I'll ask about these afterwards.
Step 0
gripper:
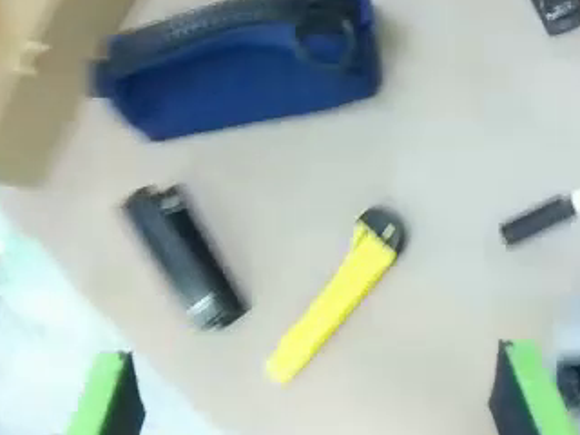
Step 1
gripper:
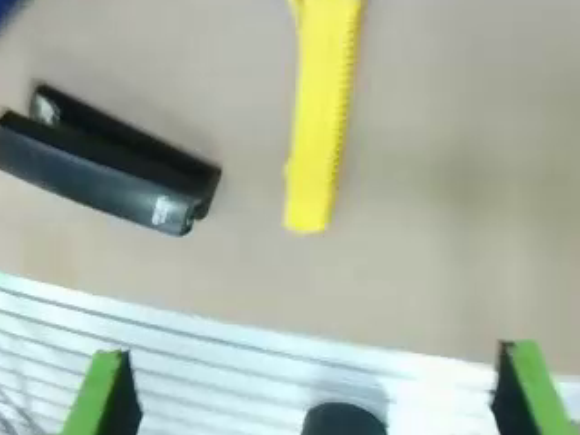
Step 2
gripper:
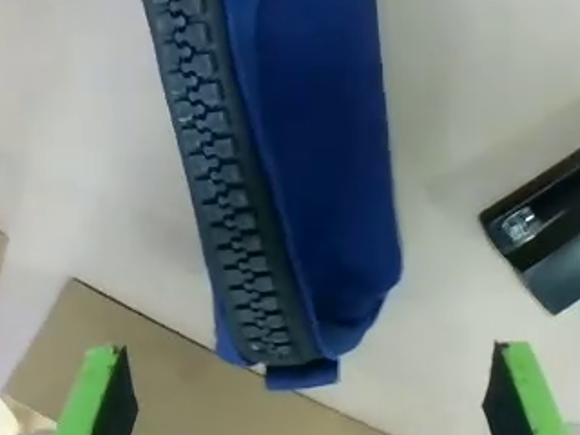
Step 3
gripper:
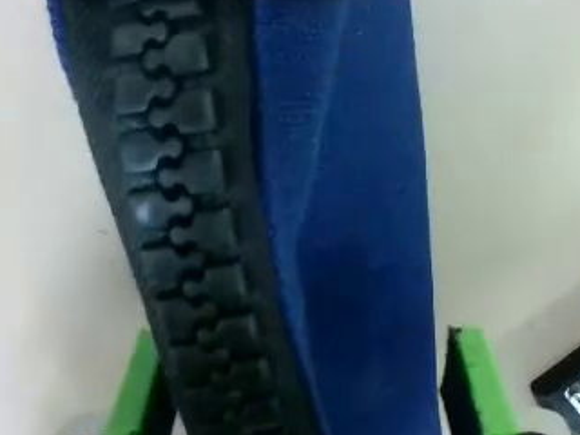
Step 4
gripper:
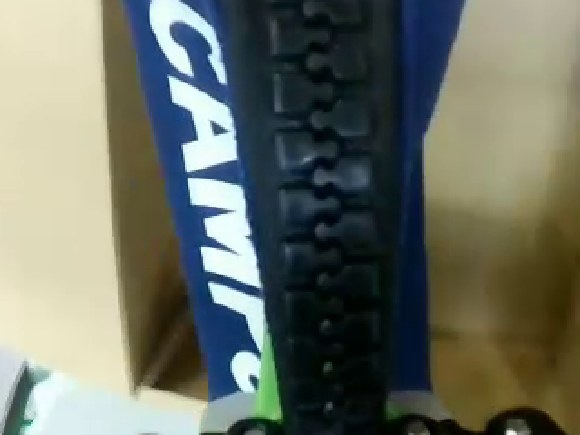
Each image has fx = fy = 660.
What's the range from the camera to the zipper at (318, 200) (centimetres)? 8.9
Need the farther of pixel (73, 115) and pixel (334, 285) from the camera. pixel (73, 115)
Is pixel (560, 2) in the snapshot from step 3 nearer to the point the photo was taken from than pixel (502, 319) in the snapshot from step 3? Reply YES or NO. YES
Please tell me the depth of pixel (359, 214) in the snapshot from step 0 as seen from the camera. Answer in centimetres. 44.2
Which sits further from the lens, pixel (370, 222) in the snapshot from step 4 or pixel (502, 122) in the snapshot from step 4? pixel (502, 122) in the snapshot from step 4
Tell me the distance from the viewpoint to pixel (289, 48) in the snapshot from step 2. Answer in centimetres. 19.5
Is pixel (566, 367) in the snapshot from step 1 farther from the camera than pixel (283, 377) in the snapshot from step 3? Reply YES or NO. YES
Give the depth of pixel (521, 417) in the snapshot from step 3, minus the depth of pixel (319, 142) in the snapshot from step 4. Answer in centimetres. 13.8
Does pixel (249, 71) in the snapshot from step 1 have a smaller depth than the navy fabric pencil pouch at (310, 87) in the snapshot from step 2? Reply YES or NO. NO
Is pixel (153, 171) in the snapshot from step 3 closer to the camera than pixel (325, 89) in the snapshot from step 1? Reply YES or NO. YES
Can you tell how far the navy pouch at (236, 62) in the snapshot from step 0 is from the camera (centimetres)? 42.7
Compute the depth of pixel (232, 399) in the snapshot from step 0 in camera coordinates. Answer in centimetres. 47.7
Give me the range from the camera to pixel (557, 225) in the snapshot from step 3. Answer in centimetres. 19.6
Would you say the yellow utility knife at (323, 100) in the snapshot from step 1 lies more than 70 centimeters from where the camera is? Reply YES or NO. NO
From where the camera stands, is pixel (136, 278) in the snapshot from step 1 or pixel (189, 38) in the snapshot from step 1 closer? pixel (189, 38) in the snapshot from step 1
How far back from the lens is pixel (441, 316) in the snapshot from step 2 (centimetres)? 30.8
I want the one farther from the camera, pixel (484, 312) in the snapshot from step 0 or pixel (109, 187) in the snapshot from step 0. pixel (109, 187) in the snapshot from step 0
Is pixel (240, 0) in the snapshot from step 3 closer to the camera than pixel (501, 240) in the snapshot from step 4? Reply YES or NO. YES
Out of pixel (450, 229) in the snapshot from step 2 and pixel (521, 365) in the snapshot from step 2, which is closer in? pixel (521, 365) in the snapshot from step 2
